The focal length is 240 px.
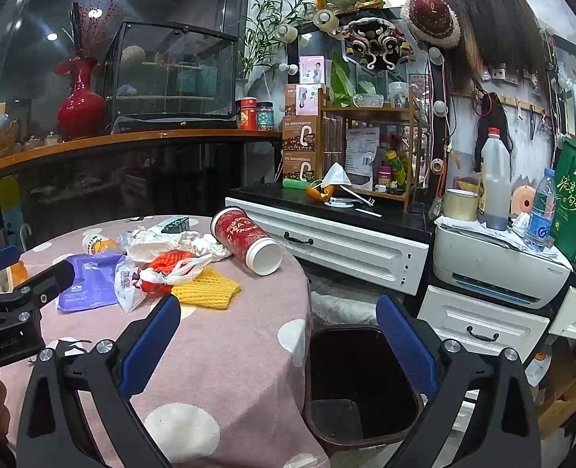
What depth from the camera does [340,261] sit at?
71.3cm

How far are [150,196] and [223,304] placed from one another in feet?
5.168

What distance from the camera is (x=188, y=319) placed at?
293 mm

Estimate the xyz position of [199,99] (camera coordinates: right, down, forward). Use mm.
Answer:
(-391, -597, 915)

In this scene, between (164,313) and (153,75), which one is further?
(153,75)

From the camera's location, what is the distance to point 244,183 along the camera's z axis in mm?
1536

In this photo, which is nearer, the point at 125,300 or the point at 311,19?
the point at 125,300

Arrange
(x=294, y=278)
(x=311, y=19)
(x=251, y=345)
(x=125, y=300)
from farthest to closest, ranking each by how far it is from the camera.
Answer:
(x=311, y=19) → (x=294, y=278) → (x=125, y=300) → (x=251, y=345)

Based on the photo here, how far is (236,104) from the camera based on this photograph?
1.042 meters

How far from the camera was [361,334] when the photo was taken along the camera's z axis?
0.523 metres

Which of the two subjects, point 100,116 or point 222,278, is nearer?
point 222,278

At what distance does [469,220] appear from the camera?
501 millimetres

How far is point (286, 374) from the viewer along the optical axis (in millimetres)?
228

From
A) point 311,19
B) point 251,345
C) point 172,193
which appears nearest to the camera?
point 251,345

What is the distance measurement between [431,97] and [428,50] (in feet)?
0.705

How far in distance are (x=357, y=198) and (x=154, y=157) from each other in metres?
1.609

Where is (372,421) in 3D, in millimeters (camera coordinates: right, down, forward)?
(214, 469, 446)

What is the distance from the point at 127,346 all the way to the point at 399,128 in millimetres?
980

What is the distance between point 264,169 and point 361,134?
29.36 inches

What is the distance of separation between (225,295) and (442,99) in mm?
905

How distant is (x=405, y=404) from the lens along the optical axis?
33.8 centimetres

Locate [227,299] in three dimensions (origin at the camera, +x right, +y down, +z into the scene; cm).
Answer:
(-8.5, 9.2, 32.6)

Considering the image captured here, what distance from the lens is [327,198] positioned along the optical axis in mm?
780
